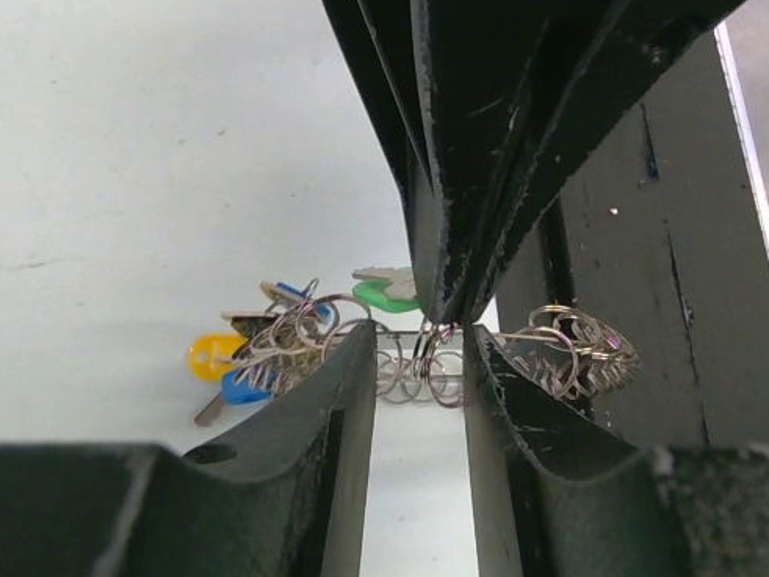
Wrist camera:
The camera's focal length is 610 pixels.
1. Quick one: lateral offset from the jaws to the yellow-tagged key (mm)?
Left by 100 mm
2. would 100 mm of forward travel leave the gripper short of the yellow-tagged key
Nope
